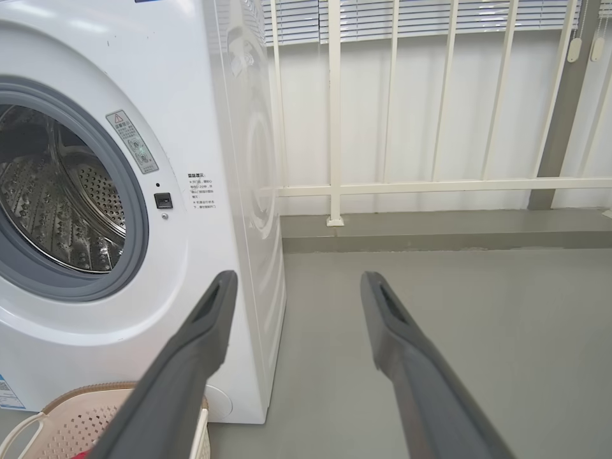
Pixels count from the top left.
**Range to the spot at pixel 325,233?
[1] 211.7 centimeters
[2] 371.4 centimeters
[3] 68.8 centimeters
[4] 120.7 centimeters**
4

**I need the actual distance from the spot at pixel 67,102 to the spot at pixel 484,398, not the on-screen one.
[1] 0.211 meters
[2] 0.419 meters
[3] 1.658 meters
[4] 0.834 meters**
4

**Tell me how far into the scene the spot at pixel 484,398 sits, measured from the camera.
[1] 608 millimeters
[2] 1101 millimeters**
1

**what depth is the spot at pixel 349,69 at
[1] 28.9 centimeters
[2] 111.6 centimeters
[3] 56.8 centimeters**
2

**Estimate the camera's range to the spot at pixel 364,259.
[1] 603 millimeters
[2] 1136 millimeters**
2

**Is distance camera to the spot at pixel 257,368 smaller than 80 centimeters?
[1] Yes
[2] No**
1

